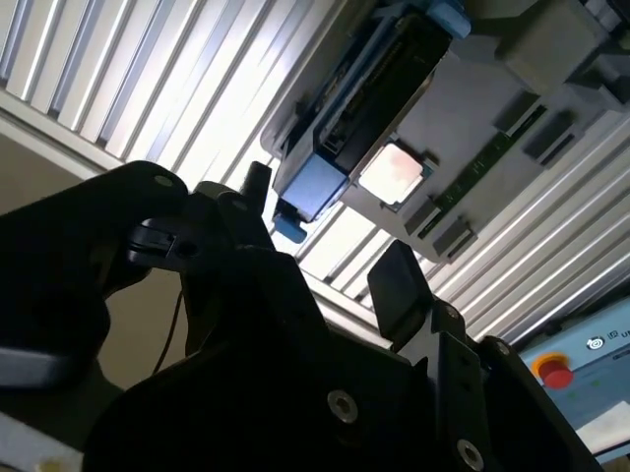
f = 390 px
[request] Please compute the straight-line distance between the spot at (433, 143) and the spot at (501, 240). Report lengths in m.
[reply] About 0.126 m
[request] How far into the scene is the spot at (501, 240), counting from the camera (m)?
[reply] About 0.368 m
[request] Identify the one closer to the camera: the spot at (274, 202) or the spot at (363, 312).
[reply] The spot at (274, 202)
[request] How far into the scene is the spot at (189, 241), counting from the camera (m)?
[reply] About 0.099 m
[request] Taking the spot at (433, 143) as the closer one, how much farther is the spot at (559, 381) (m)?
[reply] About 0.075 m
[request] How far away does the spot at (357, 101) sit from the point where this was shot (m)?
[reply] About 0.162 m
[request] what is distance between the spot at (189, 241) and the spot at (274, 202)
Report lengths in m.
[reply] About 0.250 m
